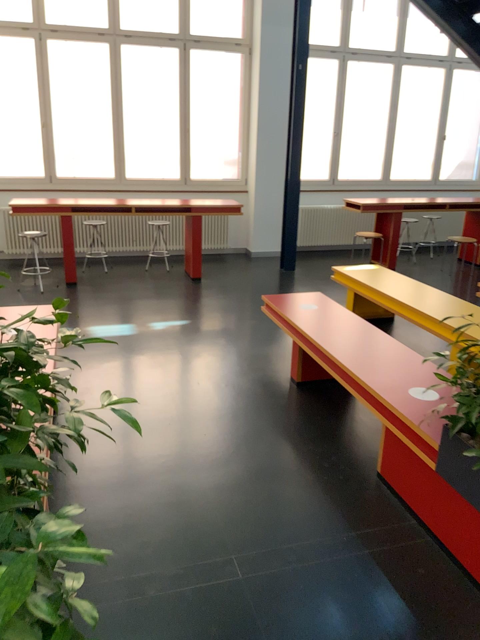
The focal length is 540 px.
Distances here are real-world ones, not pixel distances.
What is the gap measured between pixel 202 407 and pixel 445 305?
1.97 m

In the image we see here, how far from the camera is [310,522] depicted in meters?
2.35

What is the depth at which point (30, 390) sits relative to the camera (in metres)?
1.14

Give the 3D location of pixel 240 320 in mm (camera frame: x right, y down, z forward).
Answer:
(9, 64, 4883)

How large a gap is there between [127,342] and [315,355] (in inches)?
67.7

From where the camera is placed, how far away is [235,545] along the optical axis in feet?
7.21

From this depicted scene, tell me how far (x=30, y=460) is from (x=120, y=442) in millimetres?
1925

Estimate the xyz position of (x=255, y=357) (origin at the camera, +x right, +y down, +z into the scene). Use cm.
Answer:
(12, 34, 409)

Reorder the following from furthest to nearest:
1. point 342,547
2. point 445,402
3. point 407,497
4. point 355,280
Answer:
point 355,280, point 407,497, point 342,547, point 445,402

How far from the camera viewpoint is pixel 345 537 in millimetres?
2271

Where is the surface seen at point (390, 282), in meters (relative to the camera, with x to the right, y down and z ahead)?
(1.32, -0.27, 4.70)

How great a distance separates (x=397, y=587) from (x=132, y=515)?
44.1 inches

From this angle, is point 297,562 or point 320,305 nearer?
point 297,562

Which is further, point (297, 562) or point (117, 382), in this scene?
point (117, 382)

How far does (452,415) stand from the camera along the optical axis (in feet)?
6.65

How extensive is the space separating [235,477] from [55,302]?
58.9 inches

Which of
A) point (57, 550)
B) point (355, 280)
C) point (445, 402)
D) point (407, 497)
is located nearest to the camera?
point (57, 550)

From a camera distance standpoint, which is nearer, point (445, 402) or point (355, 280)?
point (445, 402)

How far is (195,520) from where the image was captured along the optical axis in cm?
233

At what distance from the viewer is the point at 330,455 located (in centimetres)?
286

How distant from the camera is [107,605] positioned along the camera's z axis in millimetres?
1884

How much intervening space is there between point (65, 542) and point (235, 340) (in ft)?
11.3

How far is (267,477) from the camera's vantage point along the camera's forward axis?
2.65 metres
